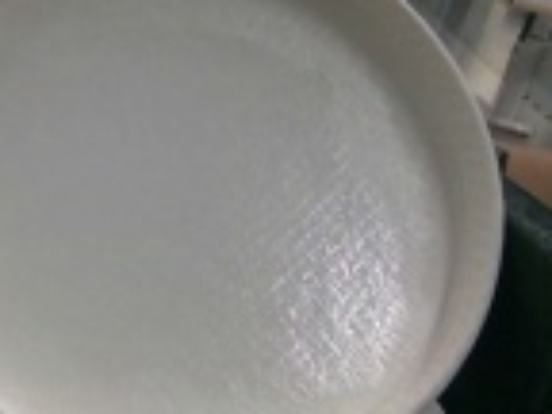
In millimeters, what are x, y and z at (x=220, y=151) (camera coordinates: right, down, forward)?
(-6, -6, 90)

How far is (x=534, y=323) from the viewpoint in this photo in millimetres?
89

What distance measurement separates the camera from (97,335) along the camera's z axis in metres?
0.08

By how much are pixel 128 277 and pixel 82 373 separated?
1.1cm

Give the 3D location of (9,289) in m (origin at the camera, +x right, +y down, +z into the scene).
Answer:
(-0.026, 0.008, 0.080)

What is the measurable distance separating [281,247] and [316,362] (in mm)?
12

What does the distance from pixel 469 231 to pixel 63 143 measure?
0.04 m

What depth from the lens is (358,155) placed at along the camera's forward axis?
93 mm

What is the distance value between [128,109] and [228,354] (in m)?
0.03

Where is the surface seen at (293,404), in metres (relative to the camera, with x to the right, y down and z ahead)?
(0.001, 0.019, 0.082)

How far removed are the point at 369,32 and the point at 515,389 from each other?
0.04 m

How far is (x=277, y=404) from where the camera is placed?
8.2 cm

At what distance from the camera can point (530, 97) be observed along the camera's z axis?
11.662 feet

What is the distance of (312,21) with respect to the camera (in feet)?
0.32

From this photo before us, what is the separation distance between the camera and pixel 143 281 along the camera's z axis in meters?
0.09

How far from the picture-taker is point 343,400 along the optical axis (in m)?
0.08

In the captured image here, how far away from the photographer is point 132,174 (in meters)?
0.09

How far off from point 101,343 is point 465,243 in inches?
1.50
